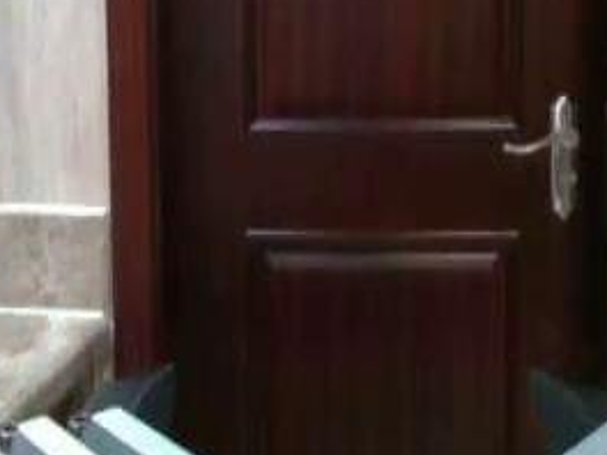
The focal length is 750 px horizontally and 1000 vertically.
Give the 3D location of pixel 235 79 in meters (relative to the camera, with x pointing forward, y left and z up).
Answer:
(1.246, 0.113, 0.189)

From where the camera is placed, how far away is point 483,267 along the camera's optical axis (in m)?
1.251

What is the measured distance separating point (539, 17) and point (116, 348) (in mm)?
780

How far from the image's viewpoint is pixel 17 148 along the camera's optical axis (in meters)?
1.185

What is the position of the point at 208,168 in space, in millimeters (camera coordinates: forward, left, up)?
(1264, 160, 77)

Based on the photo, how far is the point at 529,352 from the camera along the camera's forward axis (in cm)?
126.0

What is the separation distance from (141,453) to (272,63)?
111.6 cm

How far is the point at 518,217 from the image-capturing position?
1.234 meters

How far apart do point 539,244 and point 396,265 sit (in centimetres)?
23.6

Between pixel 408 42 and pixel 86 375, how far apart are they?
2.069ft

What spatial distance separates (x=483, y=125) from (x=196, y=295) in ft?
1.727

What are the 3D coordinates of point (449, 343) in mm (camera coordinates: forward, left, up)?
(1273, -246, -143)

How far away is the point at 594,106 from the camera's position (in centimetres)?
118.2

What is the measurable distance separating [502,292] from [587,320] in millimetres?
138

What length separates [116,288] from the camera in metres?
1.176

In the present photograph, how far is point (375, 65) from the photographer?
1.227 m

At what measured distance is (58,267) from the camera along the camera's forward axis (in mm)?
1184

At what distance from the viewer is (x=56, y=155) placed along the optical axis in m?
1.182
